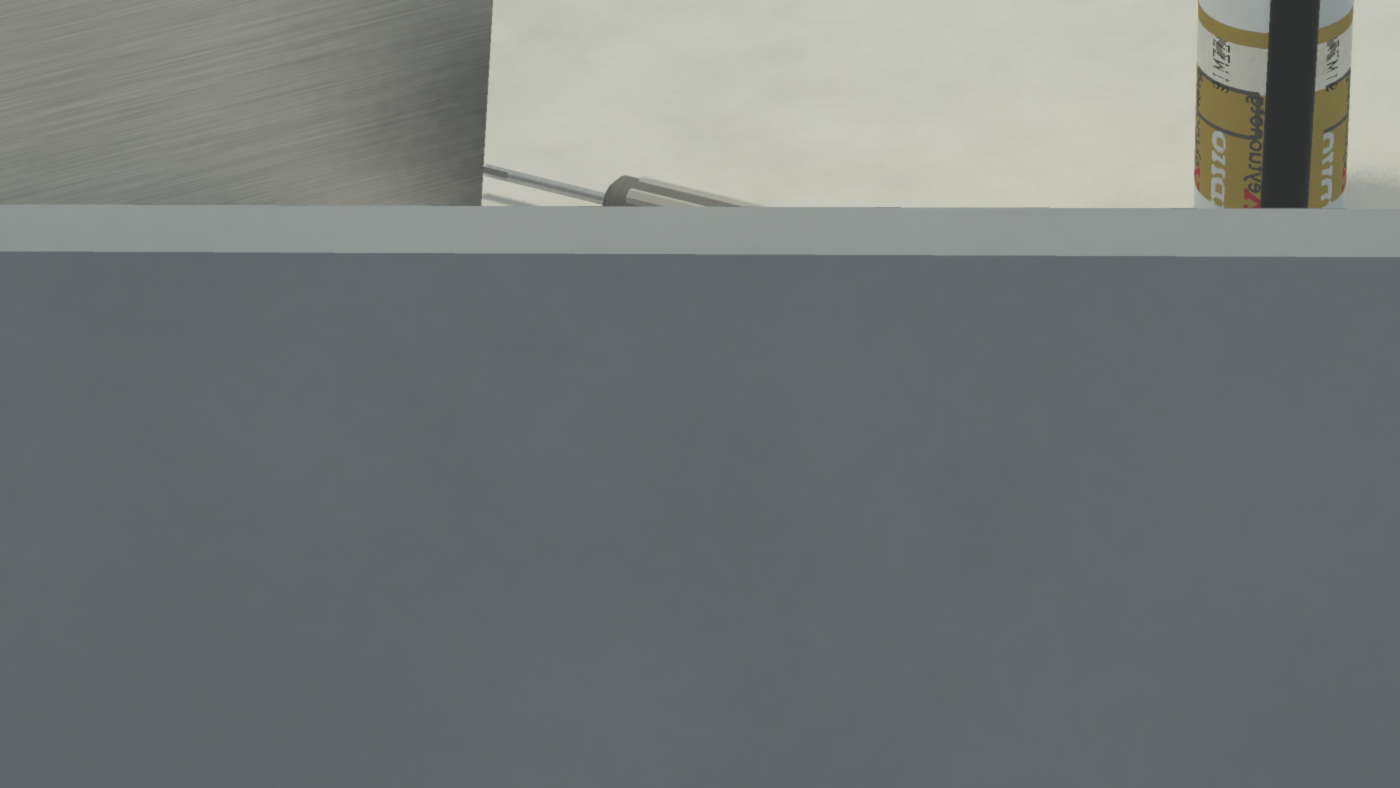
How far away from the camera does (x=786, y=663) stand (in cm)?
97.4

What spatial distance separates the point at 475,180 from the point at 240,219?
1.541 feet

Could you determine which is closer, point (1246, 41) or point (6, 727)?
point (6, 727)

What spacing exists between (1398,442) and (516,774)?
20.2cm

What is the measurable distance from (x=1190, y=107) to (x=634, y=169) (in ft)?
0.641

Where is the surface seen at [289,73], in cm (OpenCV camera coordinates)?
(-11.9, -9.3, 134.9)

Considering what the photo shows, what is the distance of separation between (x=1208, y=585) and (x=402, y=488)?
0.167 m

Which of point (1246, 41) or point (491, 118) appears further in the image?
point (491, 118)

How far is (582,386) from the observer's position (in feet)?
3.094

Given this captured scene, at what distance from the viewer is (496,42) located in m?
1.672

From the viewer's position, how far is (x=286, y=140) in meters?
1.366

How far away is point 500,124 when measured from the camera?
1617mm

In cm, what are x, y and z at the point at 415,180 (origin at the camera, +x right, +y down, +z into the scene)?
(-8.6, -6.4, 140.1)

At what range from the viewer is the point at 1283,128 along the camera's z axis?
1.117 meters

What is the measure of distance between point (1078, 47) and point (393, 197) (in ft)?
1.130

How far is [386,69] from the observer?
1.366m

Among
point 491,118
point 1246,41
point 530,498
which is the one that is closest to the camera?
point 530,498

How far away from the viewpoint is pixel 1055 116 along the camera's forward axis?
1608mm

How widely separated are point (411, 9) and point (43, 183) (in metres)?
0.118

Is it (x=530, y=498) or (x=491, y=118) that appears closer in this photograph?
(x=530, y=498)

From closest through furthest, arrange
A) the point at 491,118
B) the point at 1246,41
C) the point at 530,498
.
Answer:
the point at 530,498 → the point at 1246,41 → the point at 491,118

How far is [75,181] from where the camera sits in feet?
4.395

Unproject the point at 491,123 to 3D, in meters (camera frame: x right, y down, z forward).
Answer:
(-0.073, -0.094, 1.617)
